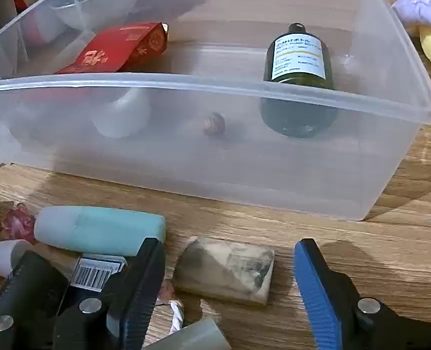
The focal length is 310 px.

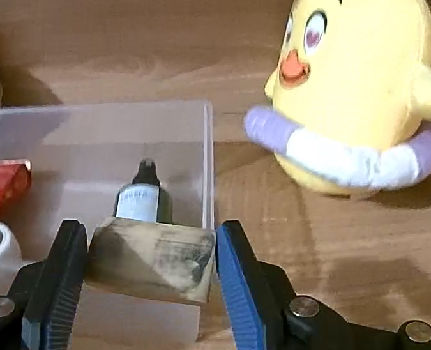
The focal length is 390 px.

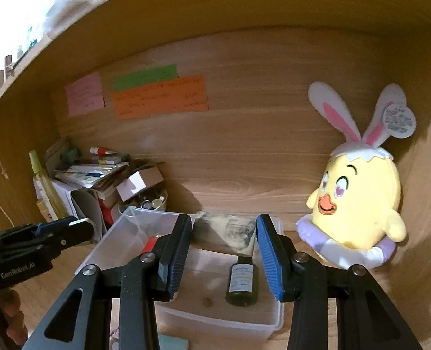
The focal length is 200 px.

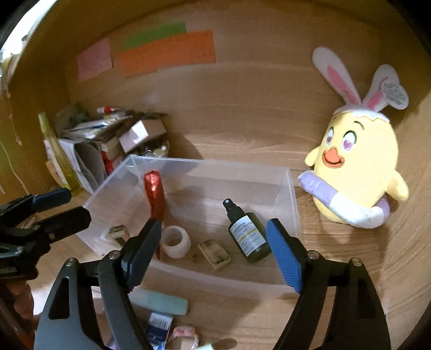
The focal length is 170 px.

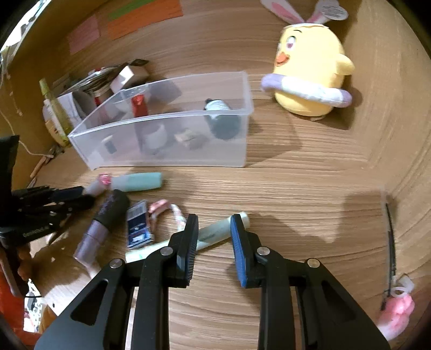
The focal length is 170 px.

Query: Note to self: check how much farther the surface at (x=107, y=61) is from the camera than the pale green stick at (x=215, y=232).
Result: 0.175 m
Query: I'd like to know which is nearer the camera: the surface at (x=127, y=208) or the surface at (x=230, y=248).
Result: The surface at (x=230, y=248)
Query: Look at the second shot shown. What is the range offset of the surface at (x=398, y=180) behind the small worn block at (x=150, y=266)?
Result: 0.113 m
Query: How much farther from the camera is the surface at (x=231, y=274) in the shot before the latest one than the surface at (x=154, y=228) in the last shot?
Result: 0.026 m
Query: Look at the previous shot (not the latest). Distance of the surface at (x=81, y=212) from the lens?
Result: 0.098 m
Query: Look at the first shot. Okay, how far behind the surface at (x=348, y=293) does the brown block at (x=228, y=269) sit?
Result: 0.043 m
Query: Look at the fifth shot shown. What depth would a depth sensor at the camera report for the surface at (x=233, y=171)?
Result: 0.191 m
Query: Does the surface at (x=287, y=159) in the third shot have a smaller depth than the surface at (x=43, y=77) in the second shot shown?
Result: Yes
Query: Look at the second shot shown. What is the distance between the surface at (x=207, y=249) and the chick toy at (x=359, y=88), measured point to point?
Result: 0.169 m
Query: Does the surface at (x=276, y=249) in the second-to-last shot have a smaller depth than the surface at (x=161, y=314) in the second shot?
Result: Yes
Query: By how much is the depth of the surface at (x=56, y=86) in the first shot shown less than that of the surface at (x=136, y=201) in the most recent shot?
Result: 0.071 m
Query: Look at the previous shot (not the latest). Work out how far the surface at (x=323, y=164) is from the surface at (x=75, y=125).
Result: 0.574 m
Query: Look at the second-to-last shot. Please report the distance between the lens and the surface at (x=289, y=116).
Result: 0.266 m
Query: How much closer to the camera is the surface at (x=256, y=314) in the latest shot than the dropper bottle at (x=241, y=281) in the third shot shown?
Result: 0.129 m
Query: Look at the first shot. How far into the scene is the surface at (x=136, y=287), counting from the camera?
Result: 0.083 m
